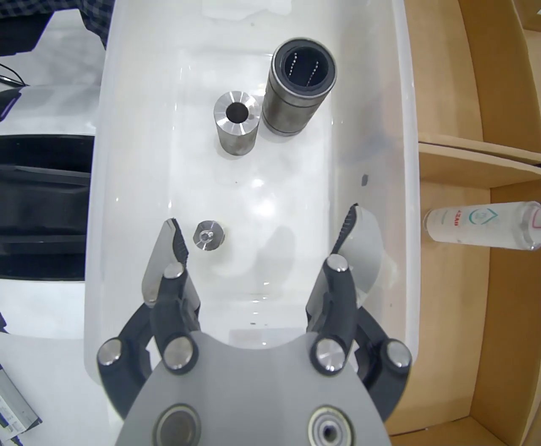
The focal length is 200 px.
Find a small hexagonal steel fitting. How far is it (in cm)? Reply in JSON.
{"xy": [209, 237], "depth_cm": 16.3}
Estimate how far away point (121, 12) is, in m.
0.11
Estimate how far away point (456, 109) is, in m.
0.24
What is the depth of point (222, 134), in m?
0.17
